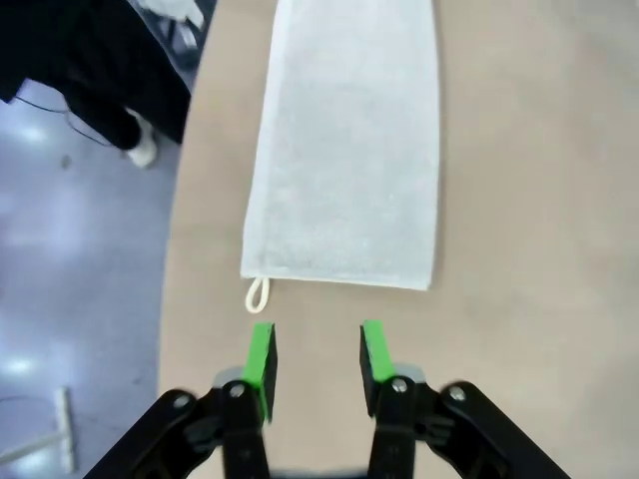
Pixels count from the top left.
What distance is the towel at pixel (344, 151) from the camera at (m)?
0.336 meters
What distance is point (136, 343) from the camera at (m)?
1.336 meters
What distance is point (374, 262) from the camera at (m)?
0.324 meters
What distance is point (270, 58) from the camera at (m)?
0.356 meters
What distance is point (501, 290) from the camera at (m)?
0.302 meters
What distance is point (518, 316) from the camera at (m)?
0.297 meters
